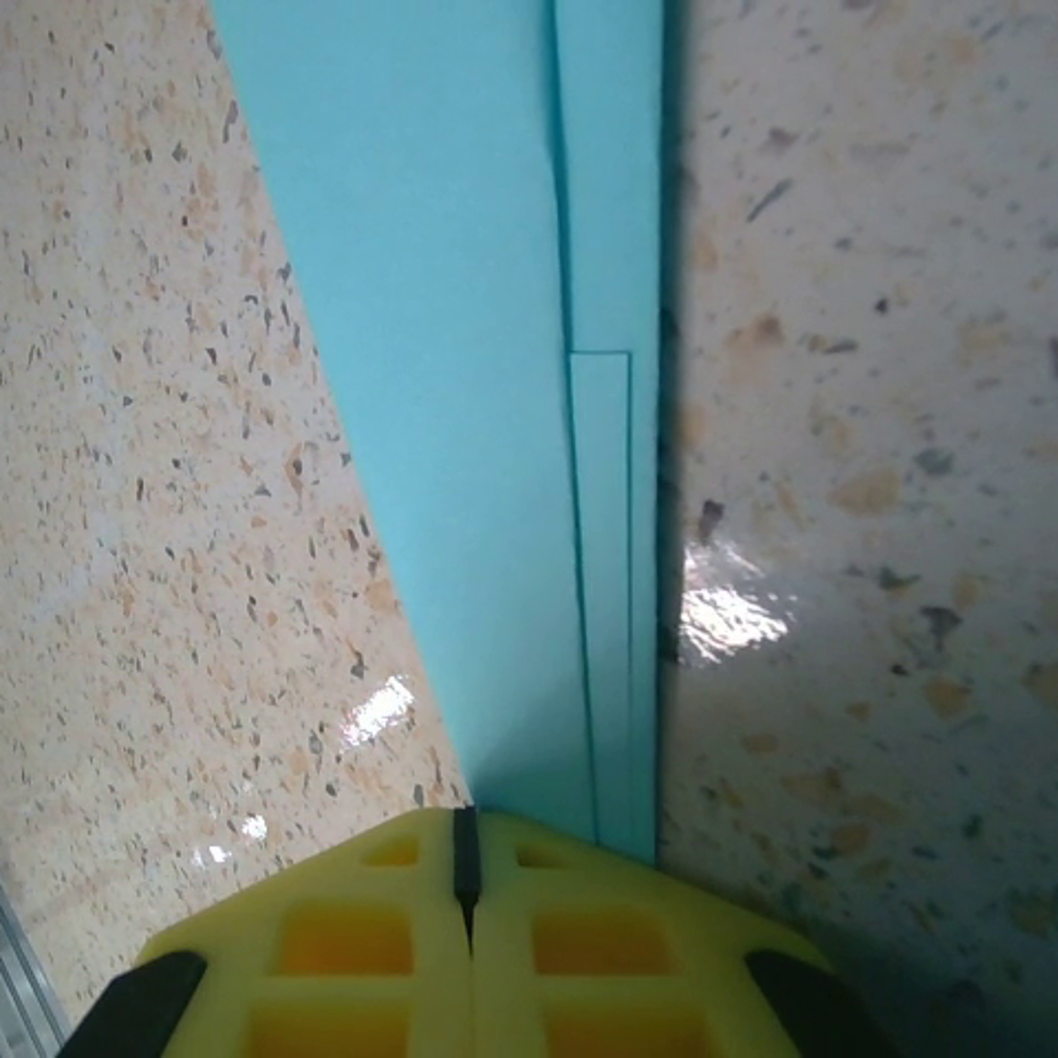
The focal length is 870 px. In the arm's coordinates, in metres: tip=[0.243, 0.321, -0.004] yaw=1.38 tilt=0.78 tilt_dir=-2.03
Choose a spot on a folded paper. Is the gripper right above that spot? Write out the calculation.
Folded paper: at (461, 331)
Going straight down, the gripper lands at: (490, 849)
Error right in the picture ~ 0.002 m
Error up in the picture ~ 0.055 m
Picture right, in the arm's axes = (cos(yaw), sin(yaw)) = (cos(1.38), sin(1.38)) = (0.190, 0.982)
Picture up, in the arm's axes = (-sin(yaw), cos(yaw)) = (-0.982, 0.190)
Move = error right * picture right + error up * picture up = 0.002 * (0.190, 0.982) + 0.055 * (-0.982, 0.190) = (-0.054, 0.012) m
Goal = tip + move = (0.243, 0.321) + (-0.054, 0.012) = (0.189, 0.333) m
Distance to move = sqrt((-0.054)**2 + 0.012**2) = 0.055 m
Lined up (within 0.02 m)? 0.055 >= 0.02, so no
